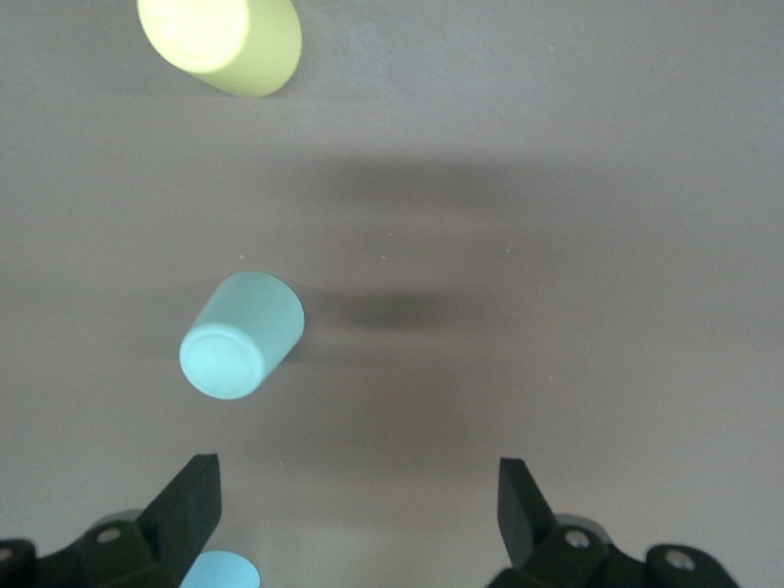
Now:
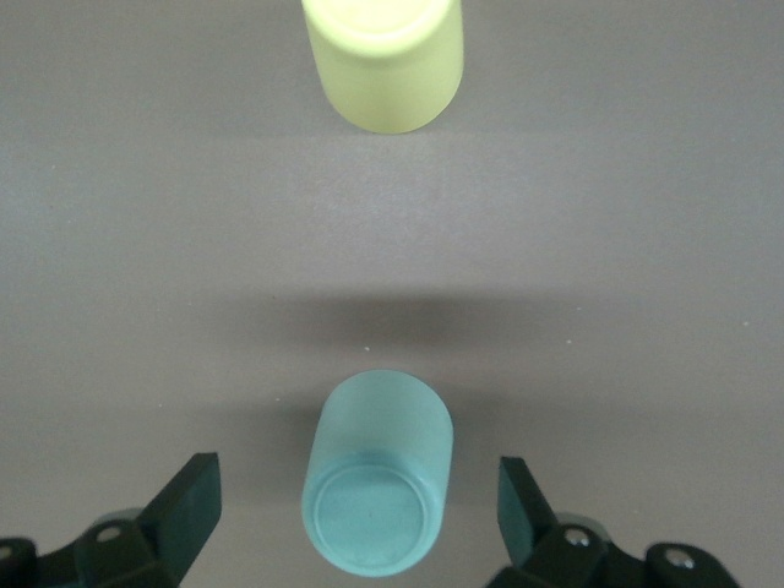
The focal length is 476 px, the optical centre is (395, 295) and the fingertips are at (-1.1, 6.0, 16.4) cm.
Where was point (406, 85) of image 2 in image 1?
[240, 77]
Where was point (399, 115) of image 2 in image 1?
[249, 89]
